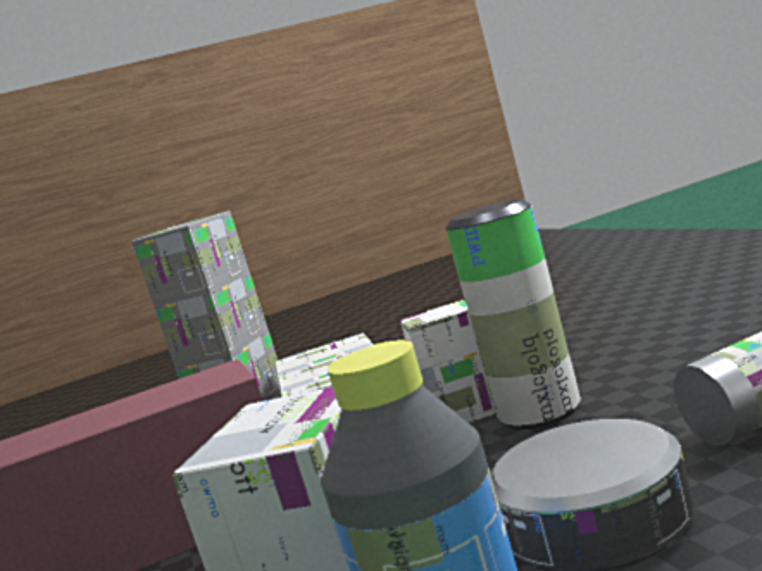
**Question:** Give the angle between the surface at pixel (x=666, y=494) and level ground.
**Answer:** 90°.

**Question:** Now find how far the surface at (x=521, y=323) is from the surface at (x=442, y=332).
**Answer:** 2.6 inches.

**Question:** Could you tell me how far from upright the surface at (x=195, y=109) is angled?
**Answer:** 0°.

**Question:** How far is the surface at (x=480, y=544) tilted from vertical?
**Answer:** 0°.

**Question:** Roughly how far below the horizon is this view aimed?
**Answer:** 9°.

